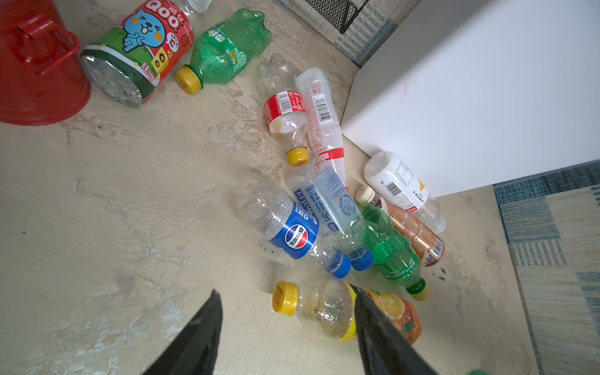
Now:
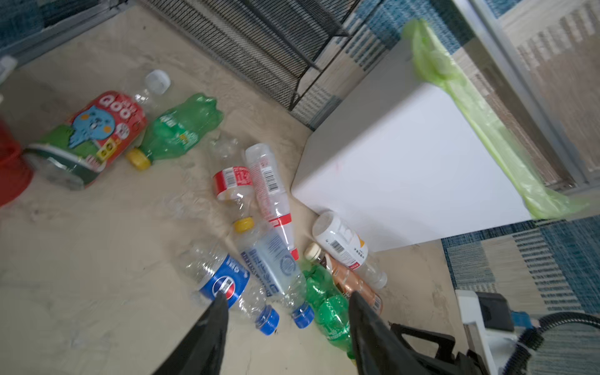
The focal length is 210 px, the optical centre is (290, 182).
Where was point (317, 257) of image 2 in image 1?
[371, 200]
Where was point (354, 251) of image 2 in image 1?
[413, 194]
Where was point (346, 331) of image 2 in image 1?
[409, 269]
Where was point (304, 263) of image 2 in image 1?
[358, 203]
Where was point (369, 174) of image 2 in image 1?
[446, 95]
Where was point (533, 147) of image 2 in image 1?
out of view
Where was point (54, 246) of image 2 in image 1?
[120, 161]
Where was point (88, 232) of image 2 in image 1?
[149, 151]
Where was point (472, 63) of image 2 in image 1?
out of view
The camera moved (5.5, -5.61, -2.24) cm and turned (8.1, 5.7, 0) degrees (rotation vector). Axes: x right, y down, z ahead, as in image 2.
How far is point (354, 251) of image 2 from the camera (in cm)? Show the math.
Match in image 1: (413, 194)
Lens distortion: small
Corrected for the turn = (413, 194) rotated by (-8.1, -5.7, 0) degrees = (388, 223)
Parallax in x = 388 − 354 = 34 px
Pixels from centre = 388 − 290 = 98 px
Depth = (focal length × move right − pixels from centre × move ahead) ÷ parallax = (210 × 5.5 − 98 × (-2.24)) ÷ 34 = (1155 − (-219.52)) ÷ 34 = 1374.52 ÷ 34 = 40.4 cm
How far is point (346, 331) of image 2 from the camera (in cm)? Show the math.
Match in image 1: (409, 269)
Lens distortion: small, but non-square pixels can throw off triangulation
Depth ≈ 32.5 cm
